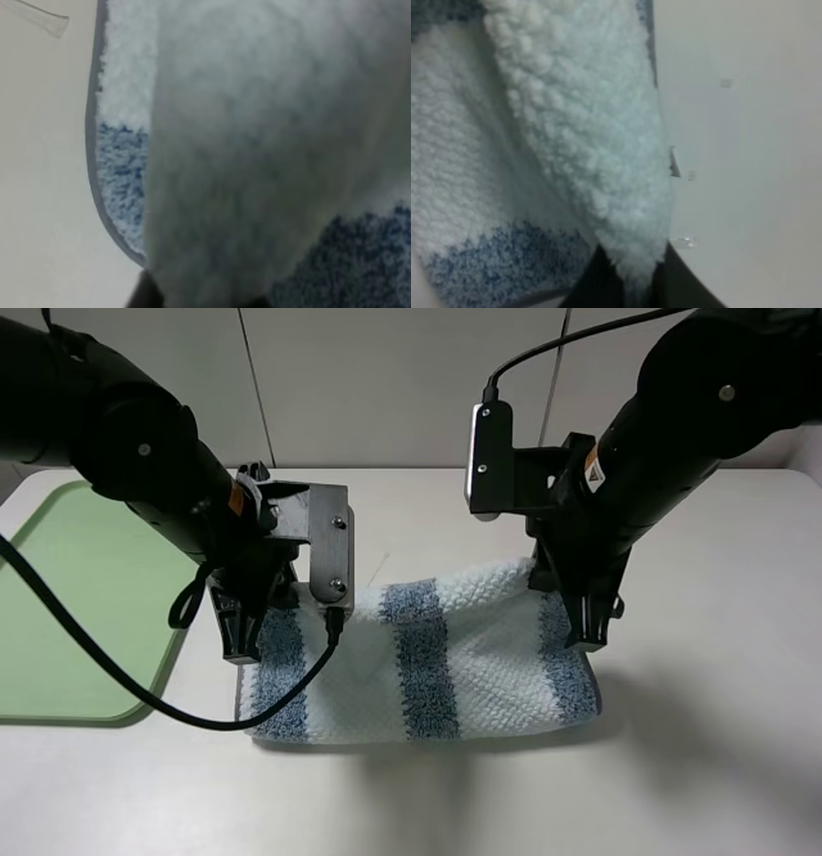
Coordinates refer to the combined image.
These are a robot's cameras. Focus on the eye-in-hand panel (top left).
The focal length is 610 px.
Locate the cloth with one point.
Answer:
(265, 121)

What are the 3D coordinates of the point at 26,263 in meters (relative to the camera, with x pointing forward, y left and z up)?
(0.246, 0.073, -0.045)

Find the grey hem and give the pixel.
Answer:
(94,151)

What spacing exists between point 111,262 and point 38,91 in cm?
7.1

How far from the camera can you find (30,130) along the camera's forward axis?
231 millimetres

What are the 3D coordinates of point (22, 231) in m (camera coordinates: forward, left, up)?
(0.243, 0.074, -0.031)

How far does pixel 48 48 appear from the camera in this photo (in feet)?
0.722

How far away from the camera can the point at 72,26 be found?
0.704 feet

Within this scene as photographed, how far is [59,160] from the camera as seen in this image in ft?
0.756

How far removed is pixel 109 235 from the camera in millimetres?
231

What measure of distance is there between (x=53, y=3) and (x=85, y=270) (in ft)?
0.336

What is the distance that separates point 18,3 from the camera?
219mm

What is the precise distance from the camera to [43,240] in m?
0.241

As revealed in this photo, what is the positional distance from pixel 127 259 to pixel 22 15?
0.323 feet

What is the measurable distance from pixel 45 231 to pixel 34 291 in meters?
0.028

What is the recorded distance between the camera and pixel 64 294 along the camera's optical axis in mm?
244
